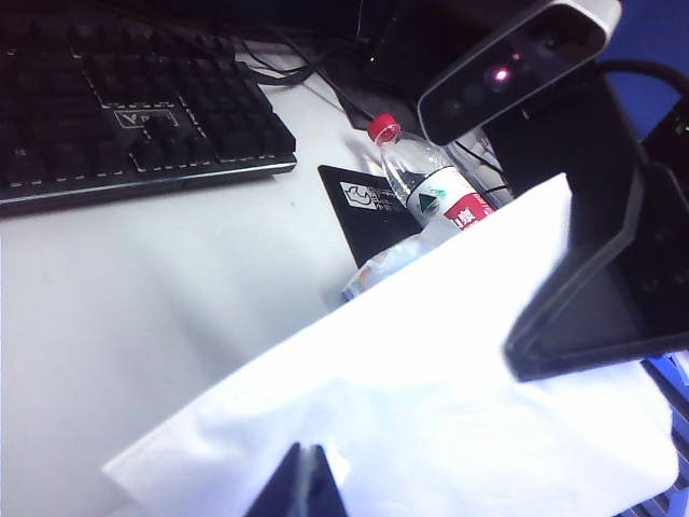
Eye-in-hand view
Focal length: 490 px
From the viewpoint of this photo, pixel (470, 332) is 13 cm away.
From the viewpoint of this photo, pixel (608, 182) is 18 cm away.
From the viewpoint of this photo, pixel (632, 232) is 15 cm away.
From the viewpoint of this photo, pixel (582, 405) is 14 cm away.
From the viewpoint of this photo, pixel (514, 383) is 13 cm away.
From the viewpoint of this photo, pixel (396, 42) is 55 cm away.
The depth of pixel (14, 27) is 32 cm.
